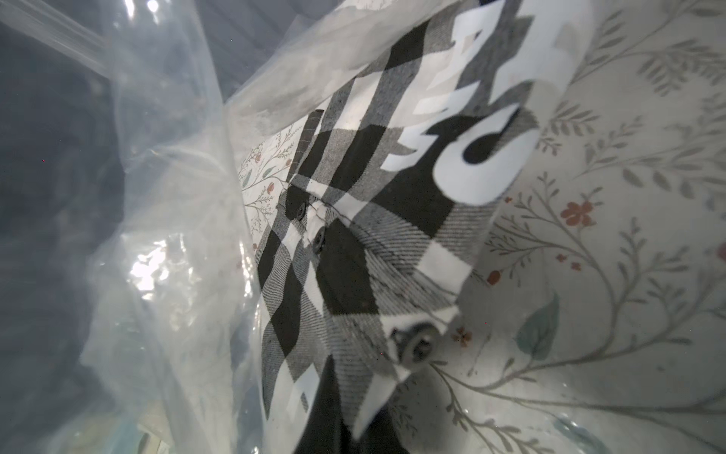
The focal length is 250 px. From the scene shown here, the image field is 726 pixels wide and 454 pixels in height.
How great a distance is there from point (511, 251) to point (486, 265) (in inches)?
0.60

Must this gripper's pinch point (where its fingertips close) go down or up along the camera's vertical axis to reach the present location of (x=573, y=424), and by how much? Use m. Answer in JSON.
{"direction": "down", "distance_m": 0.033}

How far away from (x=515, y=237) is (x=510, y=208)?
1.7cm

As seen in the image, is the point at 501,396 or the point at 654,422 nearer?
the point at 654,422

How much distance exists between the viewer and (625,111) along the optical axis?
129mm

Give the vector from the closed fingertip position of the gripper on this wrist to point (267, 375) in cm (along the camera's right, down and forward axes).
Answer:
(-6.1, 5.1, 8.7)

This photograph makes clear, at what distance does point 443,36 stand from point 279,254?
0.588ft

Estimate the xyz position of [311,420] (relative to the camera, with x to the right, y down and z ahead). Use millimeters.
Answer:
(-11, 49, 67)

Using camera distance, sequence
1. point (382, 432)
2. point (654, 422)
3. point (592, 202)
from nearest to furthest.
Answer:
point (382, 432) → point (654, 422) → point (592, 202)

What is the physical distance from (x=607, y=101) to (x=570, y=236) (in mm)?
70

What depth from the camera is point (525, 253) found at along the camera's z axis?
14.1 cm

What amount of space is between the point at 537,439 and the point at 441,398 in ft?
0.149

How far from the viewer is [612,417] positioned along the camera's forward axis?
0.107 meters

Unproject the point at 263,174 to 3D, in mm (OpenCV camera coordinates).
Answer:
(-114, -58, 329)

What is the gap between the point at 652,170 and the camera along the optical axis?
0.118 m

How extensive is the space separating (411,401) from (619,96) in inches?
7.69

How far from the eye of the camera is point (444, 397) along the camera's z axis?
147mm

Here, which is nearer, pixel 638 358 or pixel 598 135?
pixel 638 358

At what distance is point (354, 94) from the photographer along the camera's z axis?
0.634 feet

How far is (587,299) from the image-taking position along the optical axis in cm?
12.1

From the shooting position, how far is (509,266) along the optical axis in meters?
0.144

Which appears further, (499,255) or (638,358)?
(499,255)

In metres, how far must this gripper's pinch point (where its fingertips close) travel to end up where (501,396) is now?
0.091

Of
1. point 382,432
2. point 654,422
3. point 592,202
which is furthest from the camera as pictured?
point 592,202

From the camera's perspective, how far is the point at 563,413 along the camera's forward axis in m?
0.116

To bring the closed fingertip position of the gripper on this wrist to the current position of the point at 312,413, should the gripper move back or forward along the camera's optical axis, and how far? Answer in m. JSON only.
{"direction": "back", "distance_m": 0.026}

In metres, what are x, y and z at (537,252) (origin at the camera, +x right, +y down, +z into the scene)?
(0.100, 0.015, 0.137)
